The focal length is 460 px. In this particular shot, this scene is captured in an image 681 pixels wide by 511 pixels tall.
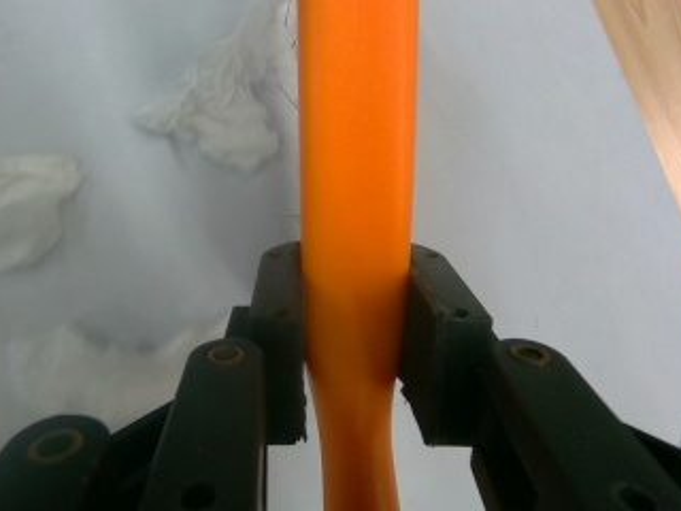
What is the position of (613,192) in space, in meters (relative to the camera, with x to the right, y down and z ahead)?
(0.133, -0.031, 0.235)

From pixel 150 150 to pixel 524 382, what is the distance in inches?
6.25

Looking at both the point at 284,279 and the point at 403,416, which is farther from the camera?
the point at 403,416

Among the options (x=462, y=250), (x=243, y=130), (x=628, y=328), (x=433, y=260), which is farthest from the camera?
(x=628, y=328)

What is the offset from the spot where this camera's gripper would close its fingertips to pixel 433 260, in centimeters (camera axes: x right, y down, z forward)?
(1.9, -0.5, -1.3)

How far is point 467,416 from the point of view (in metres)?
0.080

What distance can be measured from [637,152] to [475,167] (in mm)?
92

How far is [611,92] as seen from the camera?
0.782 feet

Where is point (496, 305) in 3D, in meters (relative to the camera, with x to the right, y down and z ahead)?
(0.070, 0.022, 0.213)

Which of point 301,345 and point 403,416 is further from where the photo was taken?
point 403,416

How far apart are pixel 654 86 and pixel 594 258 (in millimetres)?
119

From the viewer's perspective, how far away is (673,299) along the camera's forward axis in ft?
0.793

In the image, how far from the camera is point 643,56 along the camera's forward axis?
271 millimetres

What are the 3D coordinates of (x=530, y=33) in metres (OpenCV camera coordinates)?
(0.091, -0.106, 0.227)

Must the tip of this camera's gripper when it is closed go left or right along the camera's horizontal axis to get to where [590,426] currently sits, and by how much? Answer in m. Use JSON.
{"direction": "right", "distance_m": 0.029}

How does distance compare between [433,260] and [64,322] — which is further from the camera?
[64,322]

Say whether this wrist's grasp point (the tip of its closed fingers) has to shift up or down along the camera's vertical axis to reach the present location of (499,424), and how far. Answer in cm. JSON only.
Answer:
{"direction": "down", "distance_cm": 1.9}

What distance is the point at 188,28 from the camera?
182mm

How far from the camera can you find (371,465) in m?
0.100

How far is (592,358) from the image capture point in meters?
0.226

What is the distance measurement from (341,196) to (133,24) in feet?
0.479

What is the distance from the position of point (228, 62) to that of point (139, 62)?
35 mm

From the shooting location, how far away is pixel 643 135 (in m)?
0.243

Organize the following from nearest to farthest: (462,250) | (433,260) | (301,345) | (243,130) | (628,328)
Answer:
(301,345), (433,260), (243,130), (462,250), (628,328)

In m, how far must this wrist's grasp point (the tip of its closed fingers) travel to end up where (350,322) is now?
0.023

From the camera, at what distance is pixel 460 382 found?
0.078 metres

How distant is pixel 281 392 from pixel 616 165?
8.87 inches
